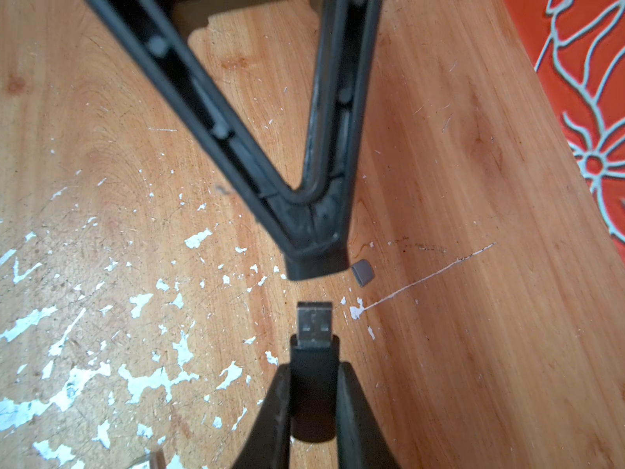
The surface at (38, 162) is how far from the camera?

19.4cm

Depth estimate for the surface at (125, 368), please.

17.8cm

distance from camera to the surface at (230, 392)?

18.9cm

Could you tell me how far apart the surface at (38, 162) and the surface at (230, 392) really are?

21.0cm

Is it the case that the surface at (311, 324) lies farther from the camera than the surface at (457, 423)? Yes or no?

no

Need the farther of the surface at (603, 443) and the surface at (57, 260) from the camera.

the surface at (603, 443)

